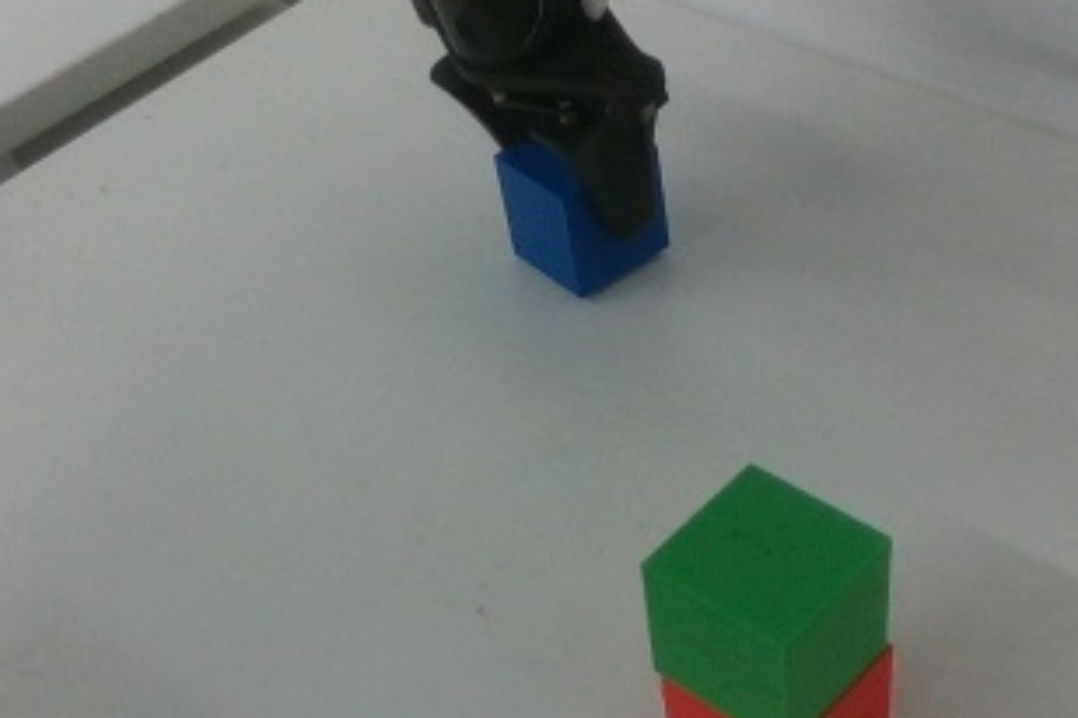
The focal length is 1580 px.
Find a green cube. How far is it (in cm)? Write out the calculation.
Location: (768, 579)
Opposite edges: (669, 537), (866, 665)
Apparent size = √((866 − 669)² + (665 − 537)²) = 235 px
Physical size ≈ 6.8 cm
Depth = focal length × physical size ÷ apparent size = 1580 × 6.8 ÷ 235 = 45.7 cm
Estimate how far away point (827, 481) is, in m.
0.590
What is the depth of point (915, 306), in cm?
65.2
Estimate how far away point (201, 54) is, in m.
0.920
